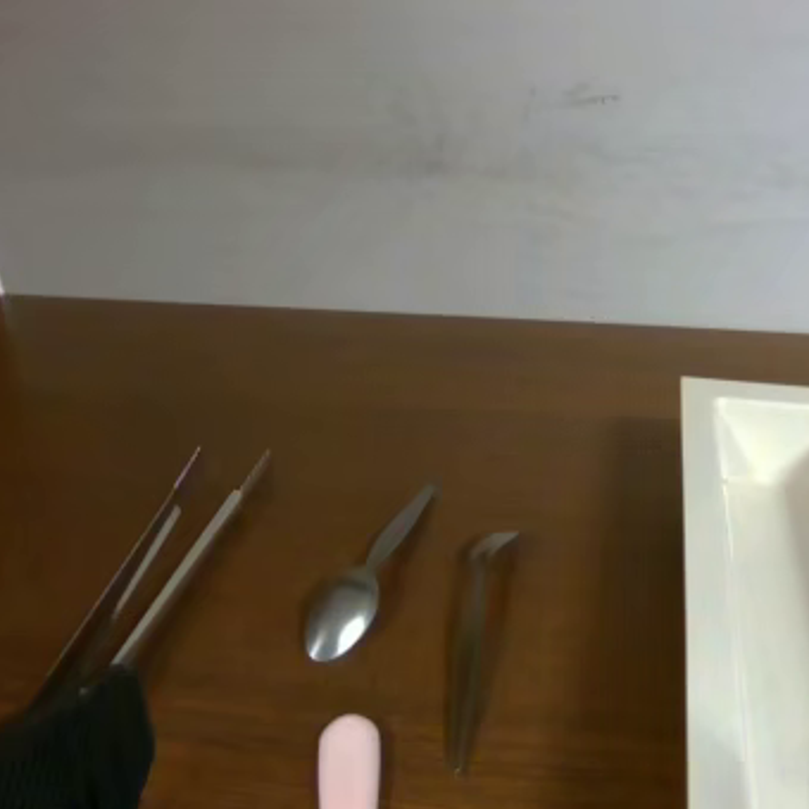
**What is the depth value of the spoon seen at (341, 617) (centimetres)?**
33.4 cm.

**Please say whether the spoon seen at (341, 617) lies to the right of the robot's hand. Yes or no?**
No.

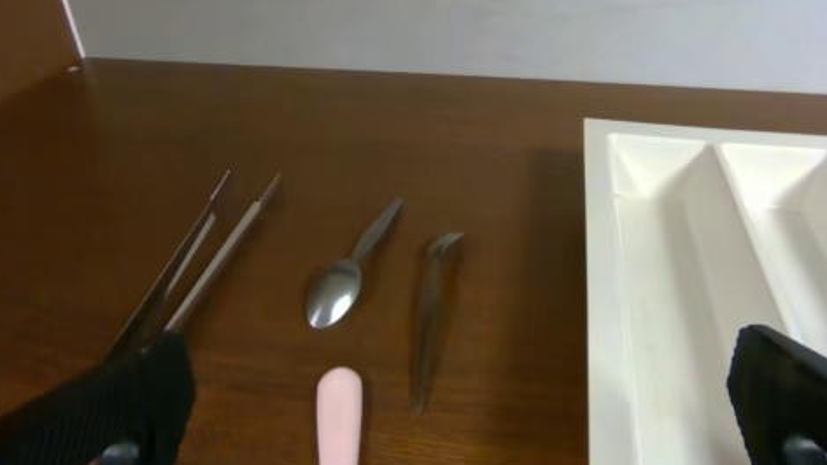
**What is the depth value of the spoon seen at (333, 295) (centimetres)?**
33.4 cm.

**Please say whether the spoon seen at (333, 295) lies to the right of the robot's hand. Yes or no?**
No.

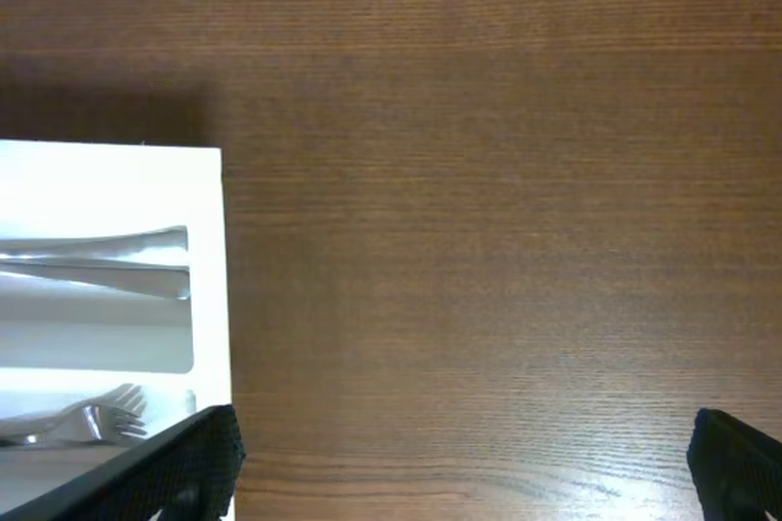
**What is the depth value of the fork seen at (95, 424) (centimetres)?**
28.9 cm.

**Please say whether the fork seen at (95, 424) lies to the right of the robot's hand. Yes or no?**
No.

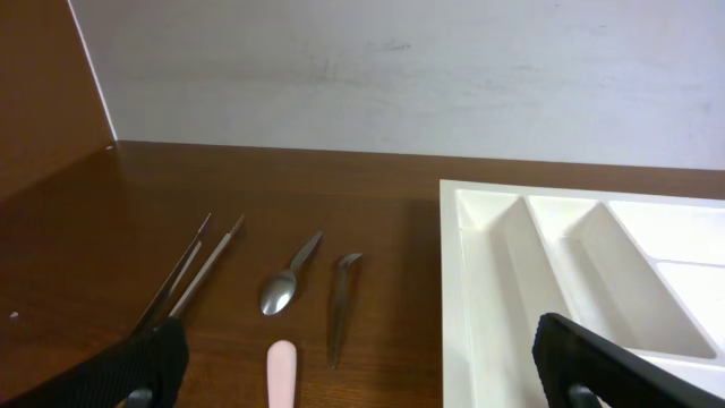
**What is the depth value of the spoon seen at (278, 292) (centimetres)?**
33.5 cm.

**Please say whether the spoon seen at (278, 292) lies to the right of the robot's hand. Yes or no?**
No.

